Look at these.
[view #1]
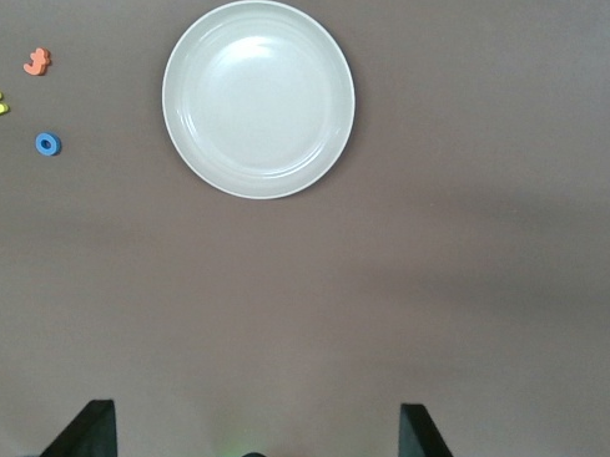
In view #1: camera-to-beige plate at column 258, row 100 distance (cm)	51
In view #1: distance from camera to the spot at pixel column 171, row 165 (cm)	55
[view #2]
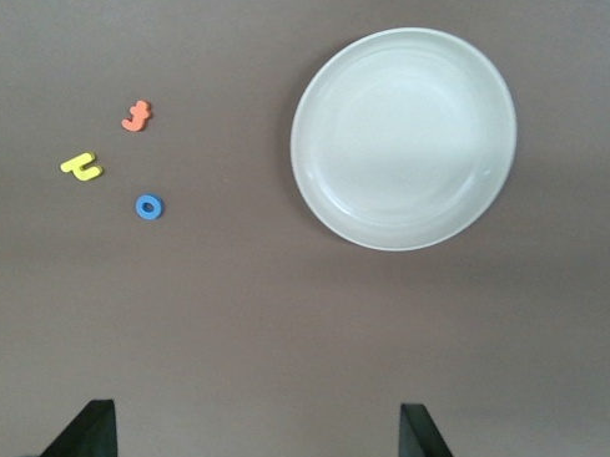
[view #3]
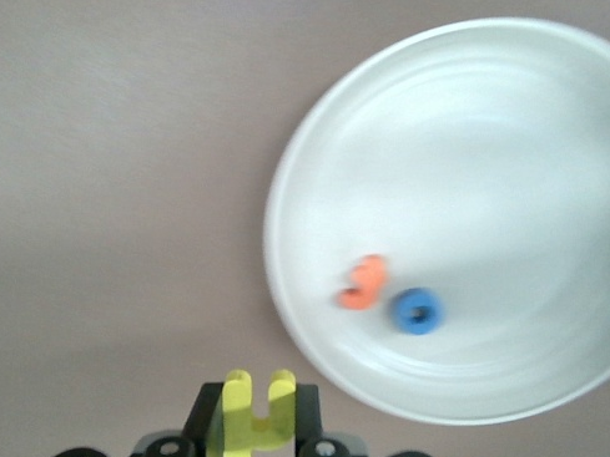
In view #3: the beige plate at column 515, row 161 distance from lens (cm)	24
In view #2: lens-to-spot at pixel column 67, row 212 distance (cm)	48
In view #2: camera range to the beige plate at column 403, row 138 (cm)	45
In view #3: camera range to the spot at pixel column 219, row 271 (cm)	26
